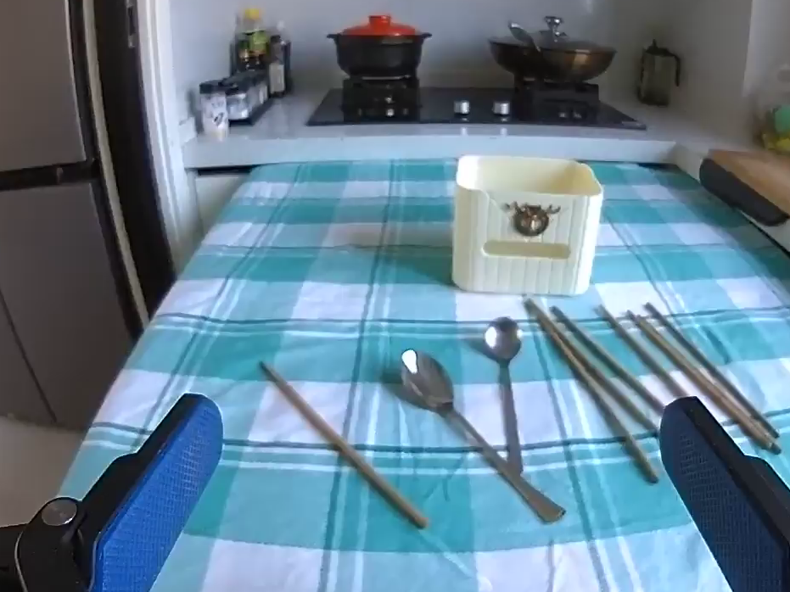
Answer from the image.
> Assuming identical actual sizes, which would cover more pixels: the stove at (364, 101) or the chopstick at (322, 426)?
The chopstick
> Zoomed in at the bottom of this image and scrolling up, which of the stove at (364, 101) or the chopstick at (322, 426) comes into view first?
The chopstick
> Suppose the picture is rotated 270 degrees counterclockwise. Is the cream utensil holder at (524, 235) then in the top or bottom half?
Bottom
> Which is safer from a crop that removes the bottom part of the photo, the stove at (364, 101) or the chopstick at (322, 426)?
The stove
